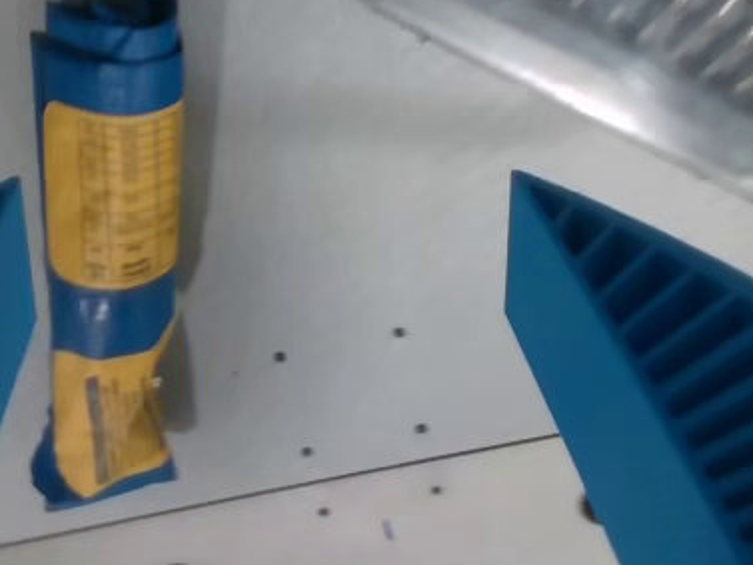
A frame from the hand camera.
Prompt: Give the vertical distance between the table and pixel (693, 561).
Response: Roughly 220 mm

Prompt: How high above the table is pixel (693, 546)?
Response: Roughly 219 mm

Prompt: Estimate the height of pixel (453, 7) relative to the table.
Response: Roughly 18 mm

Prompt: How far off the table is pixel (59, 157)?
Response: Roughly 26 mm

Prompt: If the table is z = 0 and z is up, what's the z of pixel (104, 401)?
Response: Roughly 33 mm

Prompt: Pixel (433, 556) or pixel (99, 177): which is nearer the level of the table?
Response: Pixel (433, 556)

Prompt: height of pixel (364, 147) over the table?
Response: Roughly 0 mm

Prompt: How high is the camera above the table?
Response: Roughly 297 mm

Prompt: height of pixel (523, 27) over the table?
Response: Roughly 16 mm

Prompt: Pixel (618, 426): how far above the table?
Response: Roughly 202 mm

